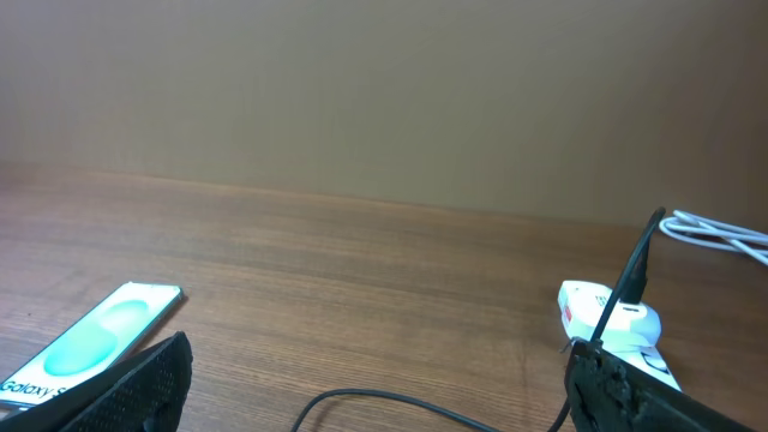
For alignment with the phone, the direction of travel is left.
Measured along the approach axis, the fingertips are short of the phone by 20 cm.
